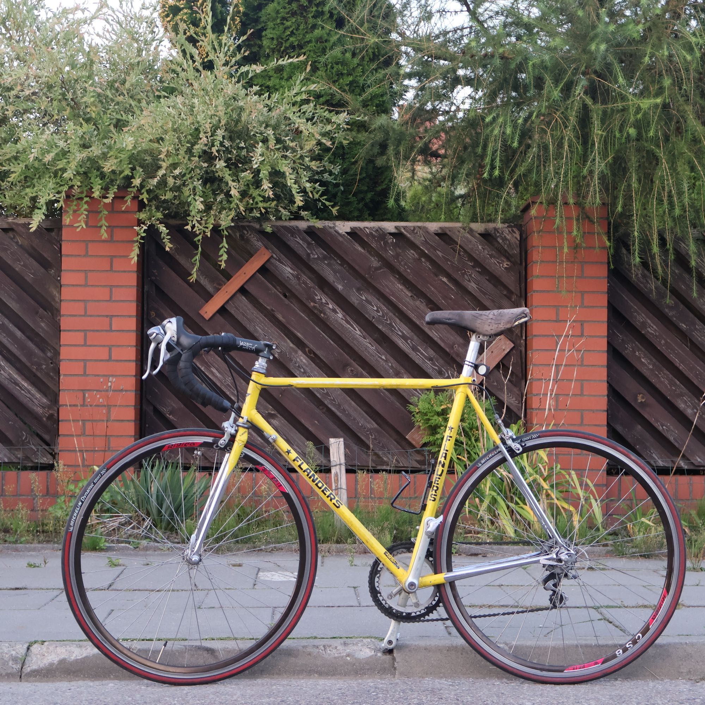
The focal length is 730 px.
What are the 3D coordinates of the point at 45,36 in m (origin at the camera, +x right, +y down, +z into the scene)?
(-2.18, -2.25, 5.17)

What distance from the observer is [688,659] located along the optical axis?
2.75 metres

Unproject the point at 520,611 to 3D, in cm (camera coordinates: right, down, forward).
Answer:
(65, 100, 280)

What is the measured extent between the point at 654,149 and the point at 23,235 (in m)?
4.00

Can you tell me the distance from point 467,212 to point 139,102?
2412 mm

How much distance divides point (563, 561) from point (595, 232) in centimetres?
265

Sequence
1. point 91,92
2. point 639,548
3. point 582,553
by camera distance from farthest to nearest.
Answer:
point 91,92 > point 639,548 > point 582,553

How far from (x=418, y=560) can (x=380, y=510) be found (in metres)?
1.88

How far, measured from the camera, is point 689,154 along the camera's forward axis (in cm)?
418

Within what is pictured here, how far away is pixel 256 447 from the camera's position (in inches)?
103

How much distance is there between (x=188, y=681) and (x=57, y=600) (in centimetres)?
120

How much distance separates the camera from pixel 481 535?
11.5ft

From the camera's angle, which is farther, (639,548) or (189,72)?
(189,72)

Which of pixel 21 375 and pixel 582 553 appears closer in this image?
pixel 582 553

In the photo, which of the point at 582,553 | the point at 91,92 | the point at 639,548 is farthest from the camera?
the point at 91,92

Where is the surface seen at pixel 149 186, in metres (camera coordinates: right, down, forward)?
(-1.27, -1.04, 4.54)

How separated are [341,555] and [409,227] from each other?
2.16 metres

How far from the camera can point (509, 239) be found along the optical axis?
16.0 ft

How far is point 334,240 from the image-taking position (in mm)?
4848

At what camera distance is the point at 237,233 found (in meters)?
4.85

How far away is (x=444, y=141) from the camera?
15.8ft

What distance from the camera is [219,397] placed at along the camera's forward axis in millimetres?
2527
